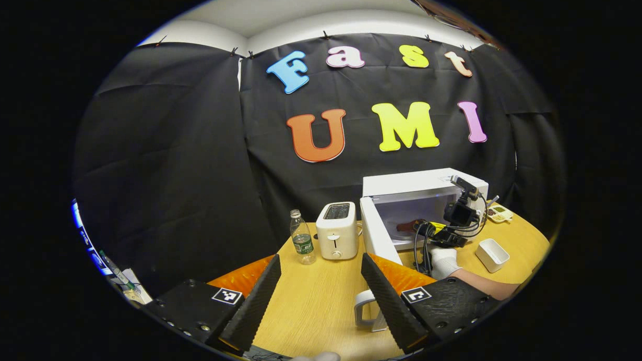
[request] Based on this photo, what's the distance between the white microwave at pixel (409, 183) and the white toaster at pixel (336, 230)? (in m) Tell me briefly.
[reply] About 0.276 m apart.
[request] What's the depth to the white microwave at pixel (409, 183)? (in m) Tell me briefly.
[reply] Looks like 0.465 m.
[request] distance camera the white toaster at pixel (336, 230)
(in m) Tell me briefly.
[reply] Maybe 0.457 m.
[request] At what distance from the camera does pixel (370, 132) appear? (in m) Tell me briefly.
[reply] About 0.776 m from the camera.
[request] Depth of pixel (444, 84) from the viewer? (in m) Tell me briefly.
[reply] About 0.618 m.
[request] Need the farther of pixel (370, 221) and pixel (258, 166) from the camera. Answer in a sentence.
[reply] Pixel (258, 166) sits farther back.
[request] Please tell me the depth of pixel (211, 157) as seen from the camera. (in m) Tell me briefly.
[reply] Approximately 0.647 m.
[request] Report the depth value at pixel (240, 289). (in m) Answer in a sentence.
[reply] Pixel (240, 289) sits about 0.074 m away.
